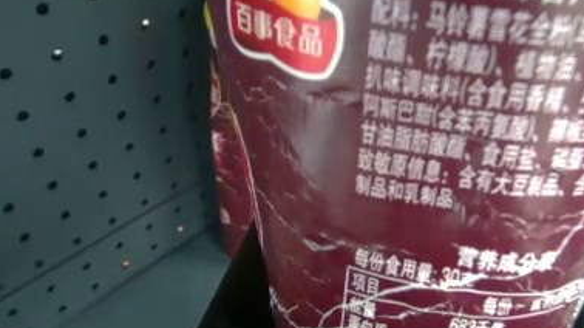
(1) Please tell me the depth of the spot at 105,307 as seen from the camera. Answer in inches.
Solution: Estimated at 14.0 in.
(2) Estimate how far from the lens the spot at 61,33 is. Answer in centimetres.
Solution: Roughly 25.0 cm from the viewpoint.
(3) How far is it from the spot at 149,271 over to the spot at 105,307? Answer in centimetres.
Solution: My estimate is 3.8 cm.
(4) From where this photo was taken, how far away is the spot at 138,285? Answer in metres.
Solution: The spot at 138,285 sits about 0.369 m away.
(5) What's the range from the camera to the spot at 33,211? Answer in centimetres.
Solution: The camera is 28.6 cm from the spot at 33,211.
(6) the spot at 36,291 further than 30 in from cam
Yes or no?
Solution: No.
